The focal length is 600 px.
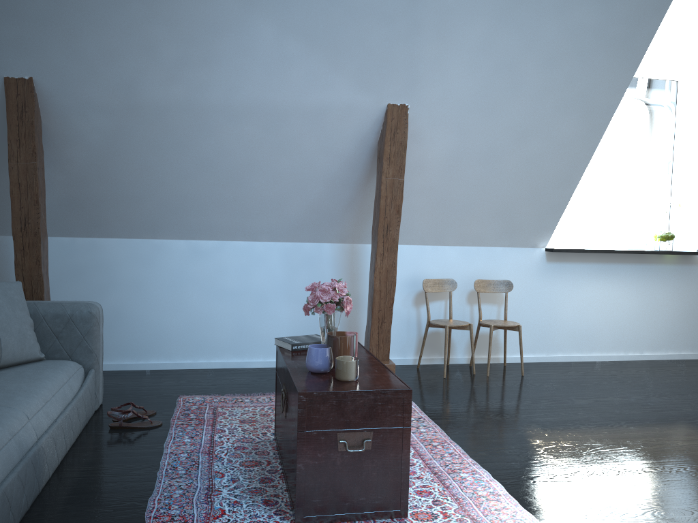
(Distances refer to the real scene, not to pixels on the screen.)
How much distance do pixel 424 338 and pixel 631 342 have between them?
1.94m

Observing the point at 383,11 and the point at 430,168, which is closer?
the point at 383,11

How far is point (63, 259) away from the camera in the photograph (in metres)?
4.24

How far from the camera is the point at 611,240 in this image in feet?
17.4

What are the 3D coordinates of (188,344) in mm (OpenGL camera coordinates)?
(-1181, -614, -4446)

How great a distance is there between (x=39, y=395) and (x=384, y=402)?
1.53 meters

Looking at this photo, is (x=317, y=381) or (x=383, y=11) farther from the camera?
(x=383, y=11)

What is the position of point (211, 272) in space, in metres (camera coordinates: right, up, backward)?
(-1.01, -0.08, -4.45)

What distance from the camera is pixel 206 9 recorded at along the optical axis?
3276 millimetres

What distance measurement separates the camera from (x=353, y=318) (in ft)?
15.4

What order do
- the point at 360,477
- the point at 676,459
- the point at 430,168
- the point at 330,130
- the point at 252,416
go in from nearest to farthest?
1. the point at 360,477
2. the point at 676,459
3. the point at 252,416
4. the point at 330,130
5. the point at 430,168

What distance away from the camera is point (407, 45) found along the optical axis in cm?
358

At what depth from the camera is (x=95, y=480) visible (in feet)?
8.23

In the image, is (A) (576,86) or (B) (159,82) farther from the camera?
(A) (576,86)

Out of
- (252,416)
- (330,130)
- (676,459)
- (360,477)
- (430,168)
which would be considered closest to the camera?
(360,477)

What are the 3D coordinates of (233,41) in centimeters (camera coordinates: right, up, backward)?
(-65, 124, -342)

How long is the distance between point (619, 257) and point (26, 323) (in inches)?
175

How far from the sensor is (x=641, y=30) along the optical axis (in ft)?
12.2

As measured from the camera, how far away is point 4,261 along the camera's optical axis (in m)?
4.16

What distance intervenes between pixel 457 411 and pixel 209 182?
7.17ft

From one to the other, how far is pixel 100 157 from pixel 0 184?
0.68 m

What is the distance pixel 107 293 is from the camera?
14.1 feet

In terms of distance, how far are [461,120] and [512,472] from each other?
7.46 feet
